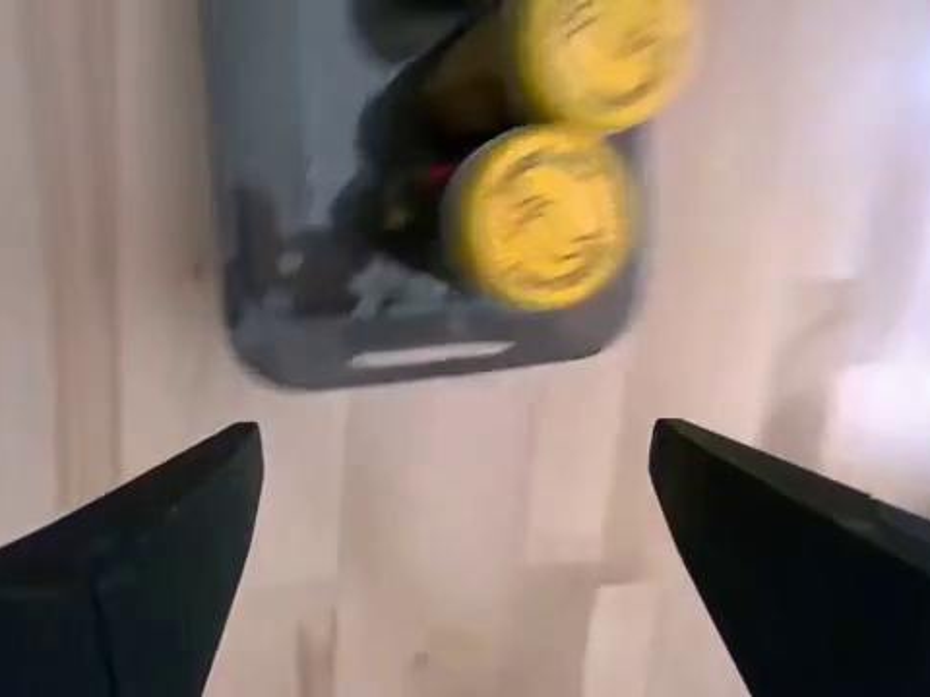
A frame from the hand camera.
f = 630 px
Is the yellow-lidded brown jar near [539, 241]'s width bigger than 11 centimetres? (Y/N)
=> N
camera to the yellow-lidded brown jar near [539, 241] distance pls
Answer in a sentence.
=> The yellow-lidded brown jar near [539, 241] has a depth from the camera of 16.3 centimetres.
